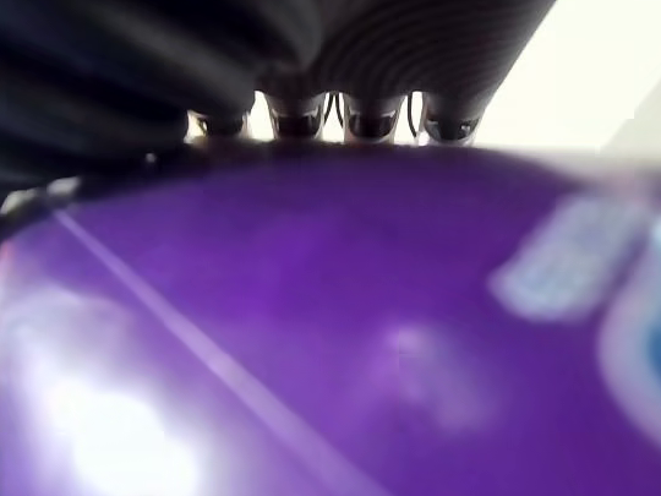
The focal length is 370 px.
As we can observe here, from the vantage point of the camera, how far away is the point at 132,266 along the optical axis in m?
0.074

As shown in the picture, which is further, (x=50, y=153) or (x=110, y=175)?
(x=110, y=175)

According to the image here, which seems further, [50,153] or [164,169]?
[164,169]

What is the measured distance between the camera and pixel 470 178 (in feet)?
0.284

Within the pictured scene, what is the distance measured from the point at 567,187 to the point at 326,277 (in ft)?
0.189

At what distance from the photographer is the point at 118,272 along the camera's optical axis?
0.242 ft

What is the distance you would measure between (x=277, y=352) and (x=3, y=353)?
5.6 centimetres

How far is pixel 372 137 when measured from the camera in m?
0.108

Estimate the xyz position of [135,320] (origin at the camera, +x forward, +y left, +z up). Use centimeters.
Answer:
(6.9, 3.8, -1.4)

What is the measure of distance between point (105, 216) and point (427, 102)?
7.9 cm

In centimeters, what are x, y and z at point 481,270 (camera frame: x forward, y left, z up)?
(7.3, -2.9, -0.4)

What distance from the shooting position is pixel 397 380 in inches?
2.42

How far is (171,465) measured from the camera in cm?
5.8

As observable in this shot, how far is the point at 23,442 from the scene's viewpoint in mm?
64

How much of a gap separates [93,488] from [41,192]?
2.63 inches

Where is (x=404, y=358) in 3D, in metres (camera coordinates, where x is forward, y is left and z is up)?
(0.064, -0.013, -0.019)

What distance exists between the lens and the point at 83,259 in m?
0.076

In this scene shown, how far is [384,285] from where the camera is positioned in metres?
0.072

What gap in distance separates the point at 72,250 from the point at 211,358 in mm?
41

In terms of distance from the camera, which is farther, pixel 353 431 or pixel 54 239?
pixel 54 239
